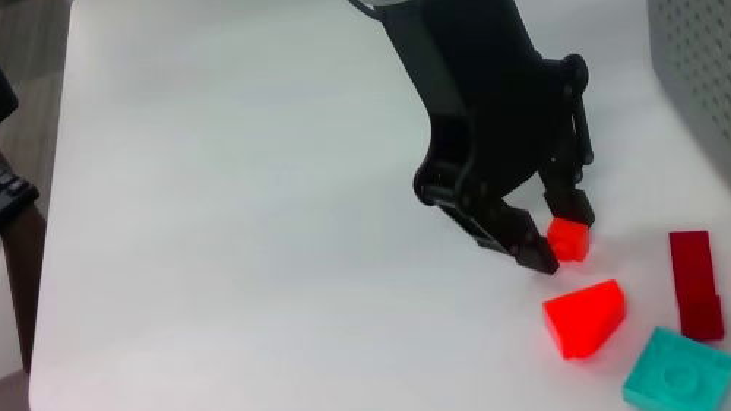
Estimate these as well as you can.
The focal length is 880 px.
Estimate the small red block at (566,239)'s real width, not how big it looks in the image.
1.7 centimeters
the depth at the small red block at (566,239)?
38.5 centimeters
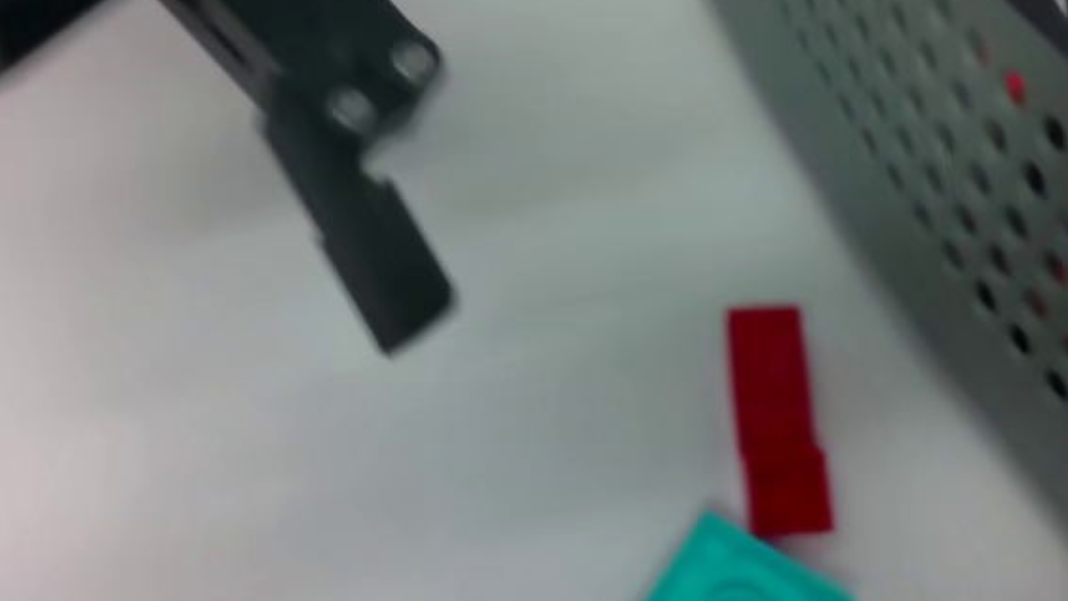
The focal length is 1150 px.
Estimate the red block at (776,415)'s real width, not how big it looks in the image.
1.6 centimeters
the depth at the red block at (776,415)?
23.2 centimeters
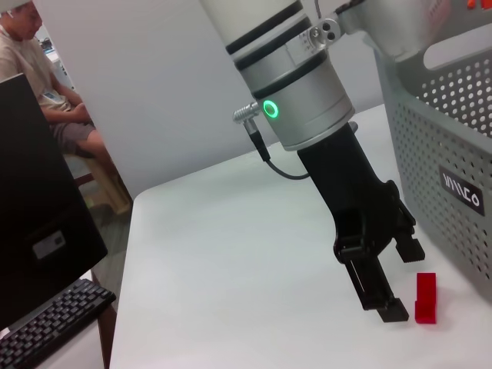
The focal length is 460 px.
the depth at the red block at (424,297)?
38.6 centimeters
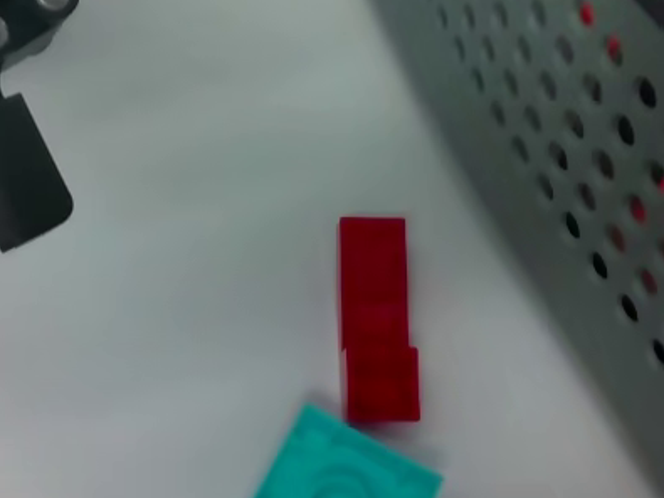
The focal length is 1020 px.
the depth at the red block at (379,318)?
22.6 centimeters
